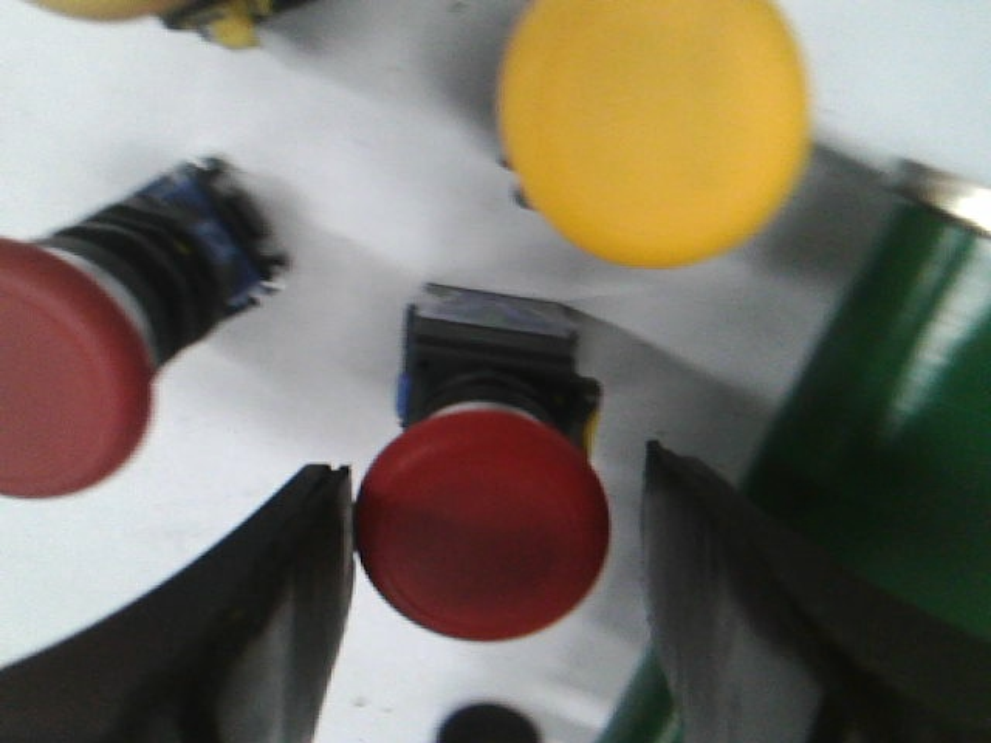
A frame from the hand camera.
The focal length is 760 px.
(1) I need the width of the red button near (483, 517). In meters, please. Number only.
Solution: 0.038
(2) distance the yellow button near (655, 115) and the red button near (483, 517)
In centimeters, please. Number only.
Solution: 6.1
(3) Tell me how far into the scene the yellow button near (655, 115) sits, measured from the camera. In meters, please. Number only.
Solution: 0.093
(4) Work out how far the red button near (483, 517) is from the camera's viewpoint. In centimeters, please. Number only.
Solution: 11.2
